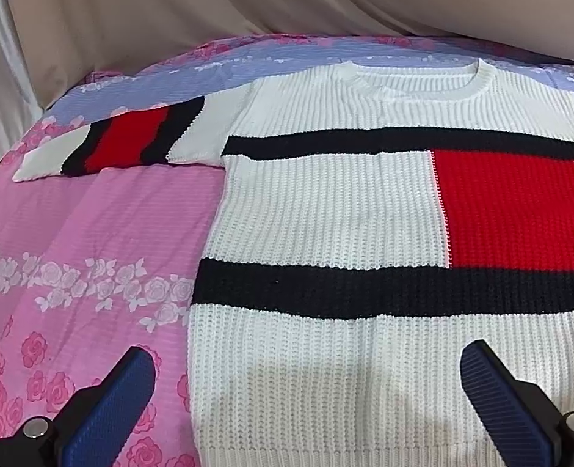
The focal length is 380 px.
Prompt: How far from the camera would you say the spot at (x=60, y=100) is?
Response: 66.6 cm

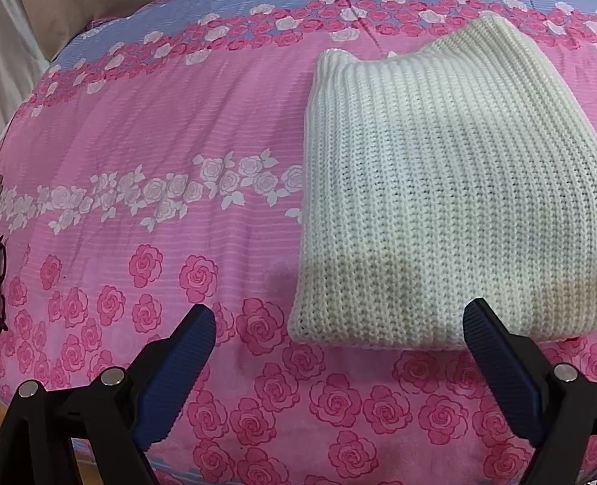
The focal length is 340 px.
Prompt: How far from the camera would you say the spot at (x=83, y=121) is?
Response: 39.4 cm

